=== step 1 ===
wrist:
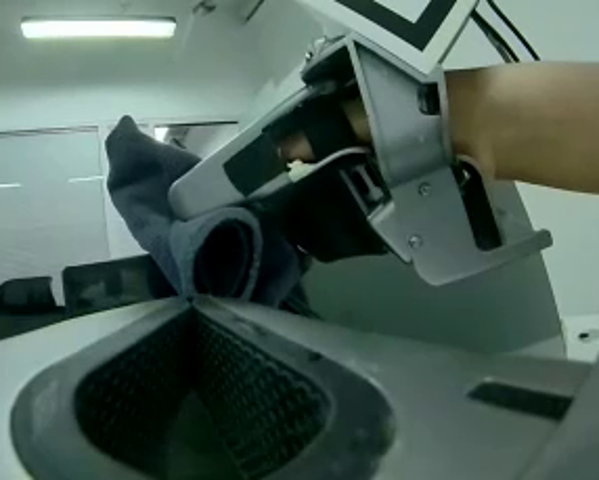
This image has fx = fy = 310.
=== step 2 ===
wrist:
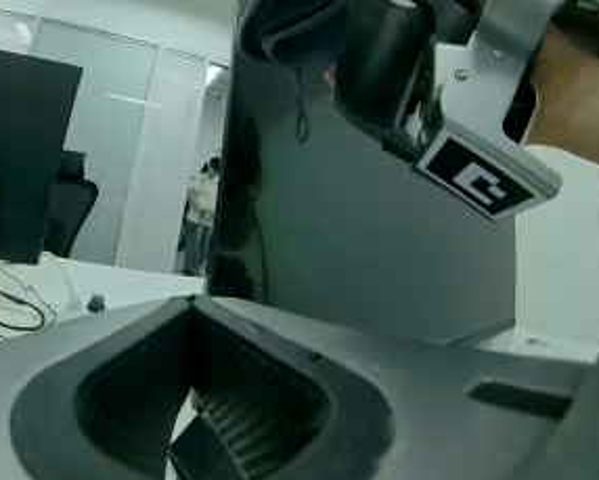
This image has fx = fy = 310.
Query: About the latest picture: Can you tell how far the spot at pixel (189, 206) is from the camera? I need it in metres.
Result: 2.80 metres
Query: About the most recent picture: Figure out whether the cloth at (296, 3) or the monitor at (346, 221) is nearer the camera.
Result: the cloth
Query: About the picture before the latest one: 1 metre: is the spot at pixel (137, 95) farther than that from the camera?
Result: yep
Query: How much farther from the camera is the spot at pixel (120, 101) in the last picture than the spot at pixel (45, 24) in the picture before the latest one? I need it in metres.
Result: 0.90 metres
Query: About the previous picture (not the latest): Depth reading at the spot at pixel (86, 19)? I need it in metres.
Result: 1.43 metres
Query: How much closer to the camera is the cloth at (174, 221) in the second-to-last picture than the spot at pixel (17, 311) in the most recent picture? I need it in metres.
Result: 0.24 metres
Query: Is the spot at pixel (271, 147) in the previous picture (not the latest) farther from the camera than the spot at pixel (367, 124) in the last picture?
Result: nope
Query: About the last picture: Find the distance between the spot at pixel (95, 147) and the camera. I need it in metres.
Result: 2.15 metres
